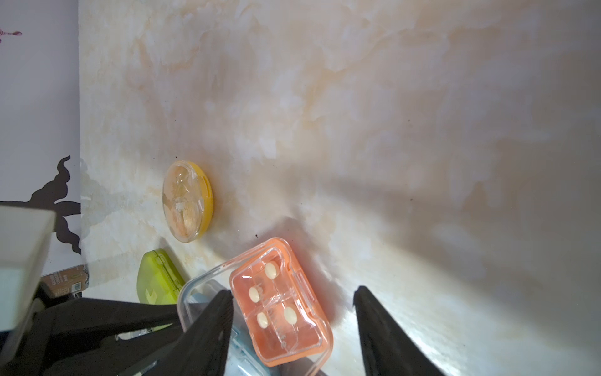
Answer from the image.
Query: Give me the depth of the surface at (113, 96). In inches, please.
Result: Approximately 13.6 in.
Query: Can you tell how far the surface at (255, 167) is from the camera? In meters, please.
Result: Approximately 0.173 m.
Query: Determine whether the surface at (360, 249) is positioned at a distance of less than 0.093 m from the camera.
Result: No.
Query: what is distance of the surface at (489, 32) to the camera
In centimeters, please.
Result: Approximately 9.2 cm.
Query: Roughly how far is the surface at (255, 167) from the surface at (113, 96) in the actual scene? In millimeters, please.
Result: Approximately 339 mm.
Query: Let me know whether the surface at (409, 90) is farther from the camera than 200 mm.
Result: No.
